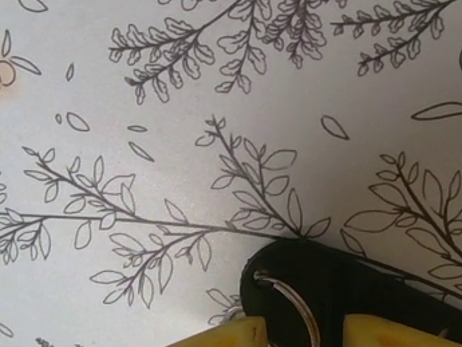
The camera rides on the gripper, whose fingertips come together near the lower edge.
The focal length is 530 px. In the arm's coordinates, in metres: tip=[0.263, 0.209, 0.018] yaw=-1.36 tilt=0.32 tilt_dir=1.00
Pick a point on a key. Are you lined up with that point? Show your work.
Key: at (364, 291)
Where the gripper would land: (307, 334)
Error right in the image ≈ 0.010 m
Error up in the image ≈ 0.008 m
Image right, in the arm's axes = (cos(yaw), sin(yaw)) = (cos(-1.36), sin(-1.36)) = (0.209, -0.978)
Image up, in the arm's axes = (-sin(yaw), cos(yaw)) = (0.978, 0.209)
Move = error right * image right + error up * image up = 0.010 * (0.209, -0.978) + 0.008 * (0.978, 0.209) = (0.010, -0.008) m
Target = tip + move = (0.263, 0.209) + (0.010, -0.008) = (0.273, 0.201) m
Length of the move = sqrt(0.010^2 + (-0.008)^2) = 0.013 m
Lined up (within 0.02 m)? 0.013 < 0.02, so yes
